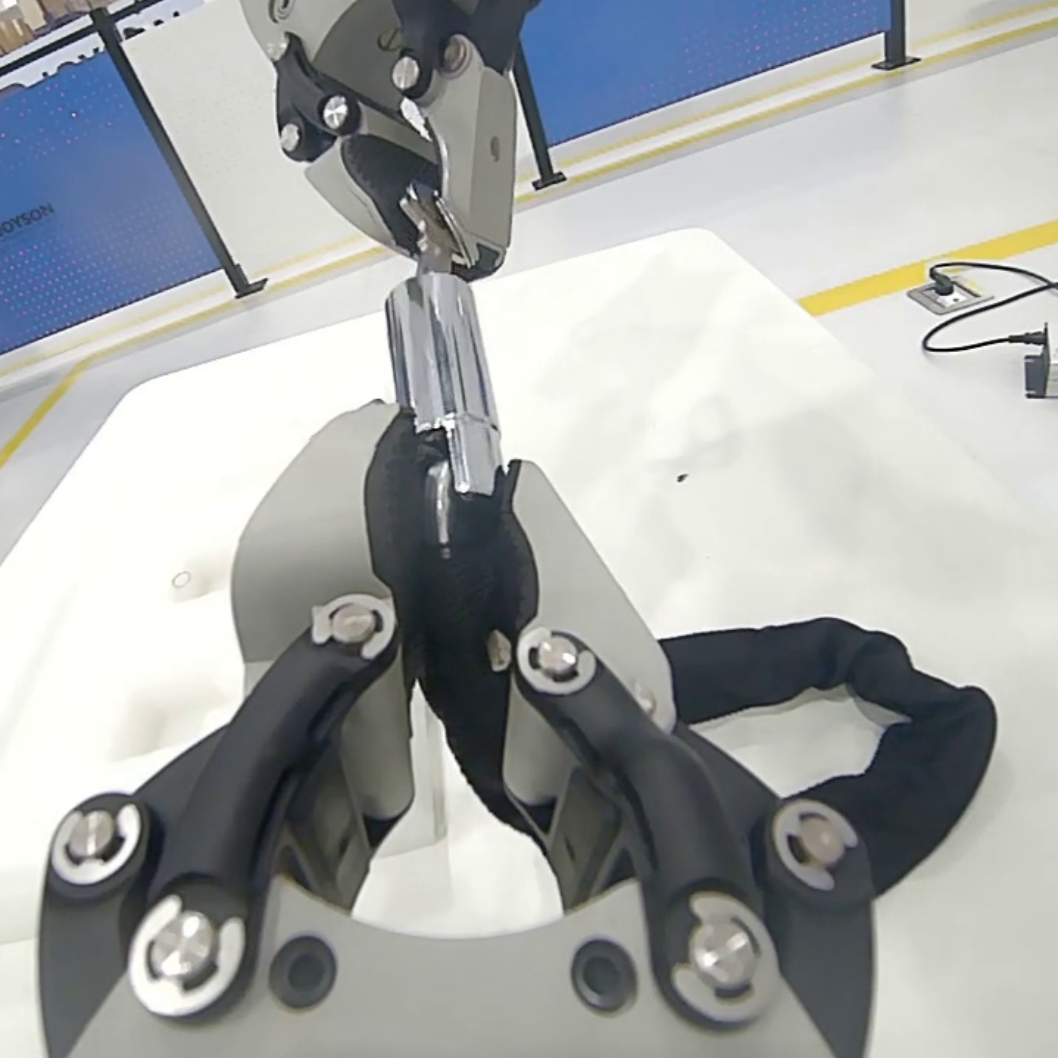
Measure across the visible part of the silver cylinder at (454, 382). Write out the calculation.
Real span ≈ 1.7 cm
Opposite edges: (398, 393), (487, 376)
Apparent span = √((487 - 398)² + (393 - 376)²) = 91 px
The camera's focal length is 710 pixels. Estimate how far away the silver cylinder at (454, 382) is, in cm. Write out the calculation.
Distance from the camera = focal length × real span / apparent span = 710 × 1.7 / 91 = 13.3 cm
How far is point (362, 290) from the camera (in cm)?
268.6
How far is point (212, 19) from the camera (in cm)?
263.7
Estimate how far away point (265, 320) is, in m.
2.812
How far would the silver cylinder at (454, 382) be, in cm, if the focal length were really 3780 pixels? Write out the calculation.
Distance from the camera = focal length × real span / apparent span = 3780 × 1.7 / 91 = 70.6 cm
